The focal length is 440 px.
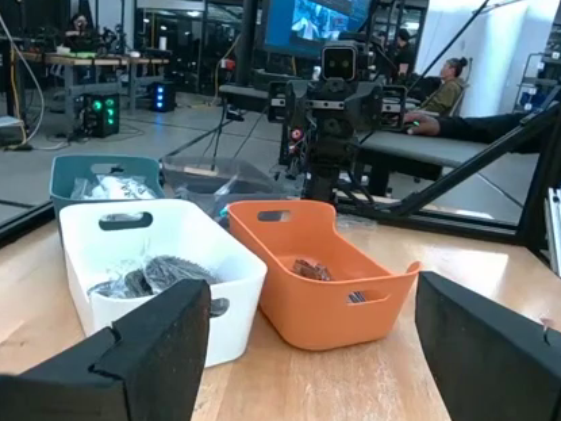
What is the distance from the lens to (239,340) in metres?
0.36

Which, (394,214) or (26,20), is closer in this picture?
(394,214)

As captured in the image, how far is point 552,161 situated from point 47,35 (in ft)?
14.99

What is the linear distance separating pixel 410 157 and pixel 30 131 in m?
4.30

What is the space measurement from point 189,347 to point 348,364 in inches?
12.72

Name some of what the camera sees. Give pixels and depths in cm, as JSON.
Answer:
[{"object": "teal bin", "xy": [85, 184], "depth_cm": 61.9}]

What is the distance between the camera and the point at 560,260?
64.4cm

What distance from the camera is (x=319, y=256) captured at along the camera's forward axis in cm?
55.7

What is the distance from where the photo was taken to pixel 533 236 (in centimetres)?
72.2

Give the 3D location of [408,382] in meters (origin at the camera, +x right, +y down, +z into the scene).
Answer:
(0.107, 0.144, 0.368)

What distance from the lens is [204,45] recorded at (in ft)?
16.25

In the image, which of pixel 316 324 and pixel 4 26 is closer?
pixel 316 324

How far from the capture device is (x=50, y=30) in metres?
4.08

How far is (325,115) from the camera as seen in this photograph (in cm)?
58.9

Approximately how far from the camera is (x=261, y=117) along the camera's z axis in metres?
1.50

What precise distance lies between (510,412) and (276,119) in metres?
0.57

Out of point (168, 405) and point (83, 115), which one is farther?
point (83, 115)

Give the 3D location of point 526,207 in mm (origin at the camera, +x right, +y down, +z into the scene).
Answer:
(406, -5, 728)
